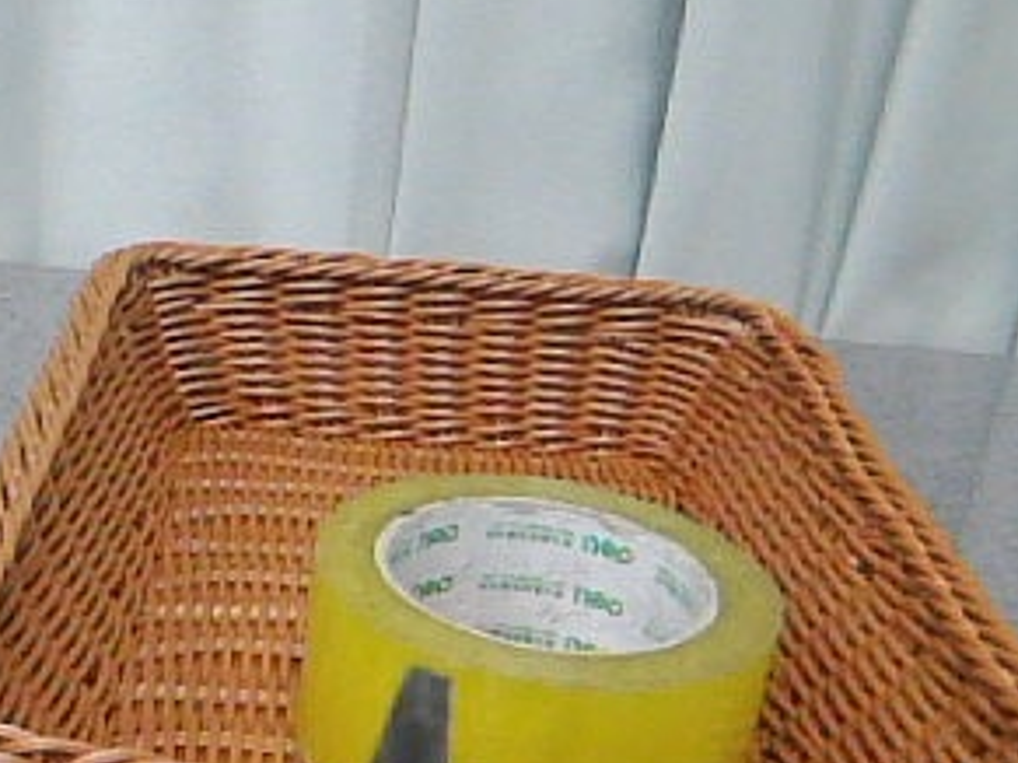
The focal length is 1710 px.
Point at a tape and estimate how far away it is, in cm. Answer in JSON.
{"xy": [509, 603], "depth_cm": 45.0}
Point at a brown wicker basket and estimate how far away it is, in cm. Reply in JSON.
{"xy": [89, 684], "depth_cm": 42.8}
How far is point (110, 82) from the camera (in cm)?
74.9
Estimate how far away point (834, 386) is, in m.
0.539
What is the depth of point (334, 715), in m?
0.386
